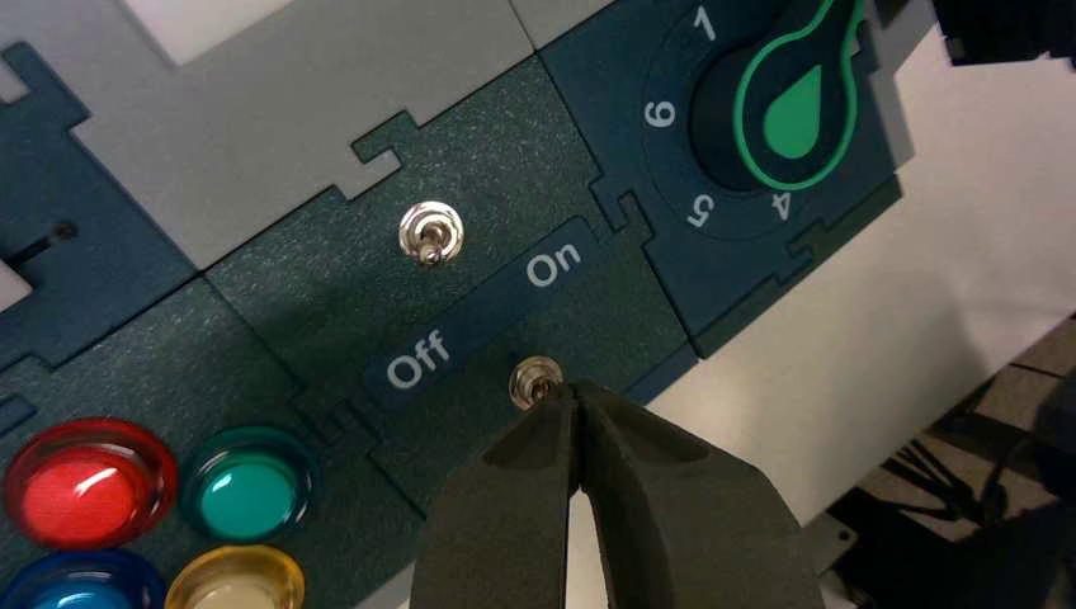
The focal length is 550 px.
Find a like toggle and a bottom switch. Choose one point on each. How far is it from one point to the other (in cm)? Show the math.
Like toggle: at (429, 232), depth ≈ 14.4 cm
Bottom switch: at (532, 381), depth ≈ 16.3 cm
Difference in the image plane ≈ 4.9 cm
Depth difference = 16.3 - 14.4 = 1.9 cm
Distance = sqrt(difference in the image plane^2 + depth difference^2) = sqrt(4.9^2 + 1.9^2) = 5.3 cm
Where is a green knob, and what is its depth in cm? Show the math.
Position in the image: (786, 100)
Opposite edges: (697, 90), (856, 97)
Apparent size = sqrt((856 - 697)^2 + (97 - 90)^2) = 159 px
Real size ≈ 4.5 cm
Distance from the camera = focal length * real size / apparent size = 550 * 4.5 / 159 = 15.6 cm
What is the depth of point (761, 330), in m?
0.302
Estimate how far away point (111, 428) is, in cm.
12.7
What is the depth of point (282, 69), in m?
0.125
